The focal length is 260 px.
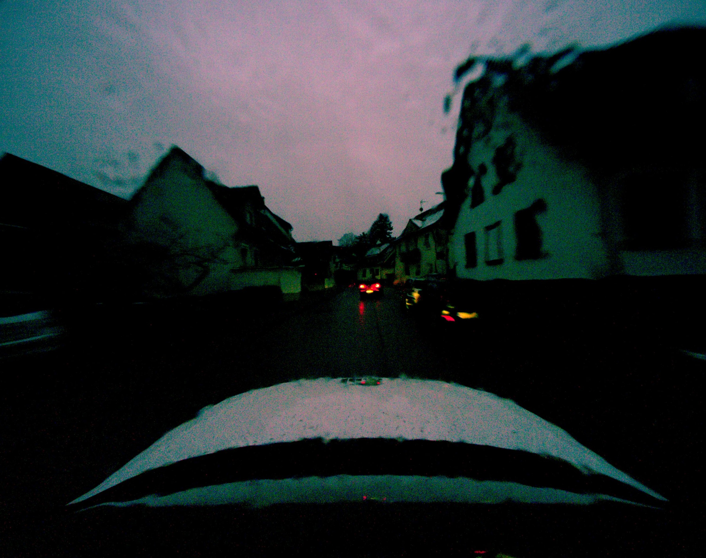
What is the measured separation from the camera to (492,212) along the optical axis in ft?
35.3

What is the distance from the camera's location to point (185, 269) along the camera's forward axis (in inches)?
637

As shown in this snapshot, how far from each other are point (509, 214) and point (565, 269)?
328 centimetres

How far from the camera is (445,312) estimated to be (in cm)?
736

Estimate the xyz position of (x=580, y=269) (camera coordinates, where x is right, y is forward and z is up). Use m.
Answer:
(5.51, 6.56, 0.19)

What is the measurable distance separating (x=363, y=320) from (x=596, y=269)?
670 cm

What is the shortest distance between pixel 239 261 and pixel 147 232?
222 inches

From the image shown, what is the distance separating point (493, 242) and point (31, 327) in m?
12.8

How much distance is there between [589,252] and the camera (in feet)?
20.7

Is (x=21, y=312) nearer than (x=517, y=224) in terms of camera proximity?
Yes

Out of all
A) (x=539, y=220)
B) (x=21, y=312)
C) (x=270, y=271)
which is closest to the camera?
(x=21, y=312)

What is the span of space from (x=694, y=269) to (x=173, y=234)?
2175 centimetres

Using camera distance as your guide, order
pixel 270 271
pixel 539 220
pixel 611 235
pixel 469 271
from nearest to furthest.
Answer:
pixel 611 235 → pixel 539 220 → pixel 469 271 → pixel 270 271

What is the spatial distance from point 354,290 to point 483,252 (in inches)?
410

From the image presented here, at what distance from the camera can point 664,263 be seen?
6.18 m

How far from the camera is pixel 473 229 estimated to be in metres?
12.7

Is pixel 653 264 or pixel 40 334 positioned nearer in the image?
pixel 40 334

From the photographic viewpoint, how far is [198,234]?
1608cm

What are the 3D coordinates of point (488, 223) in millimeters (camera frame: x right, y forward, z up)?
(5541, 11223, 2246)

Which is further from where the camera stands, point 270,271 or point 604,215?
point 270,271

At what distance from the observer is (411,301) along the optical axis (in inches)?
472

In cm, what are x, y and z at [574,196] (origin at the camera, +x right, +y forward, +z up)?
(546, 664, 200)

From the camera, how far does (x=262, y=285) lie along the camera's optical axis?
51.1 feet
